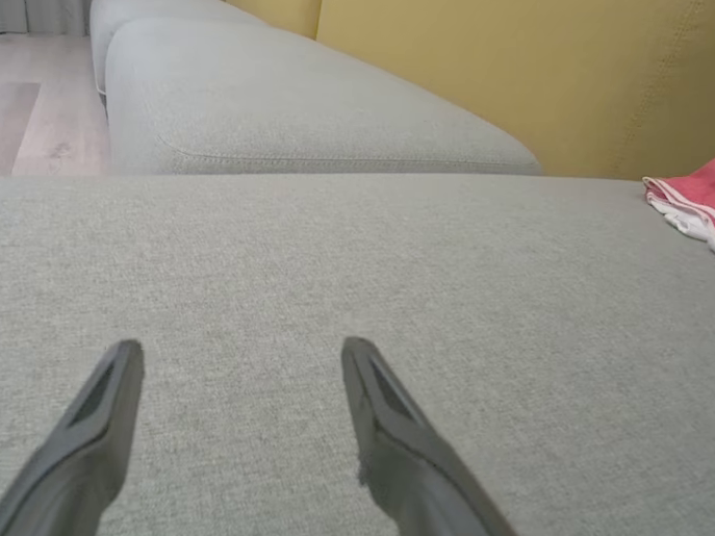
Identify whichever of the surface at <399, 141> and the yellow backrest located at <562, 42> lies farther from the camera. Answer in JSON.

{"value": "yellow backrest located at <562, 42>"}

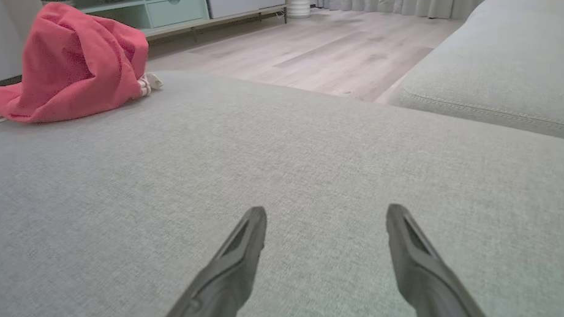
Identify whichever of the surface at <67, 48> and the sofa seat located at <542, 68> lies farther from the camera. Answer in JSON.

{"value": "sofa seat located at <542, 68>"}

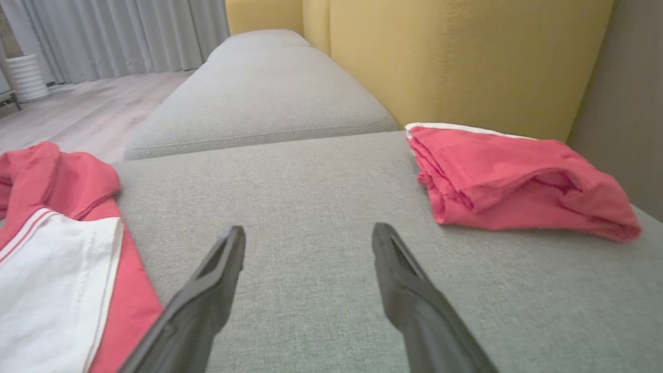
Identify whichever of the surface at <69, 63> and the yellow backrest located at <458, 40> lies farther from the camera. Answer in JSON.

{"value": "surface at <69, 63>"}

